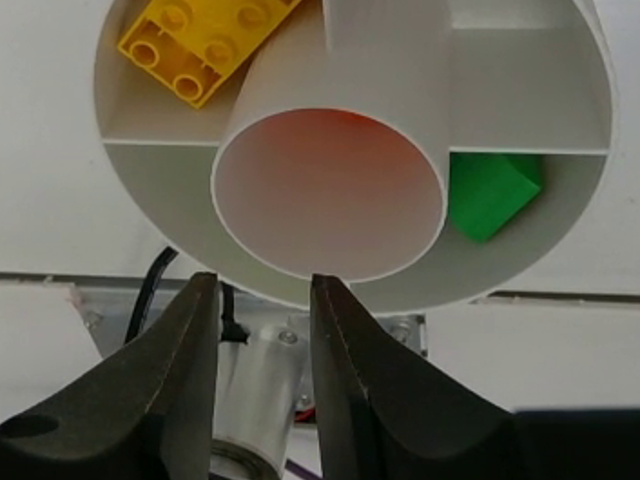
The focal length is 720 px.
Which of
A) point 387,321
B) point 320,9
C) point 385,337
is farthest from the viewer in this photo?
point 387,321

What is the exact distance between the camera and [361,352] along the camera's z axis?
0.099m

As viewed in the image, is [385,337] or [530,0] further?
[530,0]

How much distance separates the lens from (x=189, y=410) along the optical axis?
0.100 metres

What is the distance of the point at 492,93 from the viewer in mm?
216

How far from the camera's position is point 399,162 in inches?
8.37

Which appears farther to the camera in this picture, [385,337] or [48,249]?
[48,249]

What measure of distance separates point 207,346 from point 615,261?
273 mm

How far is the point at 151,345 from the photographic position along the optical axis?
10.2cm

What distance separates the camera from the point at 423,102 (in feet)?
0.596

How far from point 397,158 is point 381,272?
0.036m

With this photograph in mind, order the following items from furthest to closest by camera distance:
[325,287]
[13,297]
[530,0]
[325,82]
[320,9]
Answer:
[13,297], [530,0], [320,9], [325,82], [325,287]

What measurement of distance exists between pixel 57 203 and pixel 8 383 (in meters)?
0.193

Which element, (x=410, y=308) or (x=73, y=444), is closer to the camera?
(x=73, y=444)

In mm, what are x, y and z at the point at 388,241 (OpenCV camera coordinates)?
(19, 0, 204)

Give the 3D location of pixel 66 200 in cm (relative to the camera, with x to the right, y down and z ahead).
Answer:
(-13.5, -2.1, 37.2)

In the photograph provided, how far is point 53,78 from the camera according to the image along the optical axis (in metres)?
0.318

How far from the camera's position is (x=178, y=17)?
19.9 centimetres

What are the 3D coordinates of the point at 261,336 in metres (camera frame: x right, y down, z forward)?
(-0.032, 0.051, 0.388)

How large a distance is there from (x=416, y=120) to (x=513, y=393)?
28.5 cm

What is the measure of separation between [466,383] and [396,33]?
0.272 metres

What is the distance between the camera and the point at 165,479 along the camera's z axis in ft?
0.260

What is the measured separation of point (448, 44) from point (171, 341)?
0.158m
